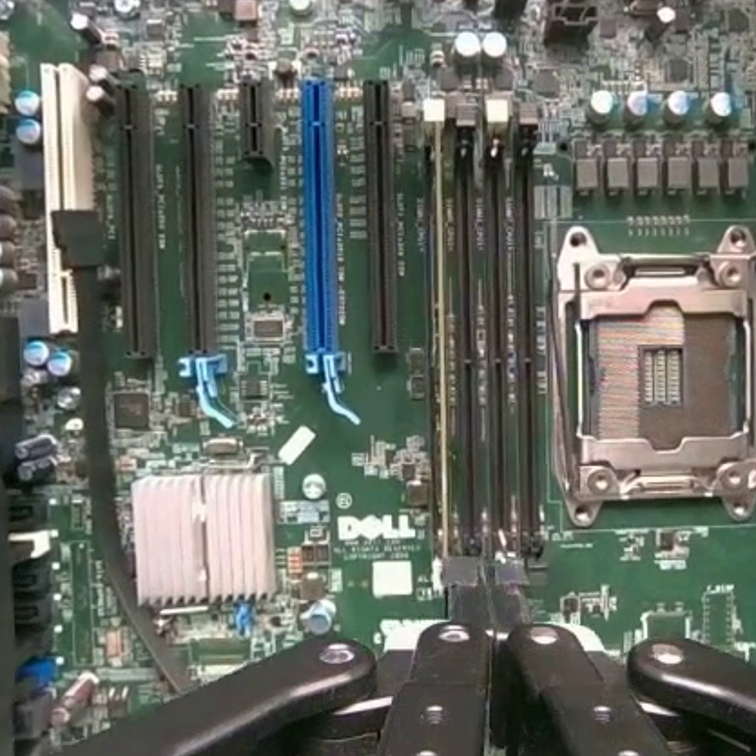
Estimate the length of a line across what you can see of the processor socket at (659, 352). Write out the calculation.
Actual size: about 8.2 cm
Endpoints: (657, 256), (663, 497)
Size in pixels = sqrt((663 - 657)^2 + (497 - 256)^2) = 241 px
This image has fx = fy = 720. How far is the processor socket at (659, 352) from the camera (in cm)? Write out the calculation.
Distance = focal length * actual size / size in pixels = 720 * 8.2 / 241 = 24.5 cm
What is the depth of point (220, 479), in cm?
23.5
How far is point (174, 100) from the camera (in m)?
0.240
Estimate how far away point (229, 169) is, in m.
0.242
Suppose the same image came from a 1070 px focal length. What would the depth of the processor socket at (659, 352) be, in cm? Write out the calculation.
Distance = focal length * actual size / size in pixels = 1070 * 8.2 / 241 = 36.4 cm
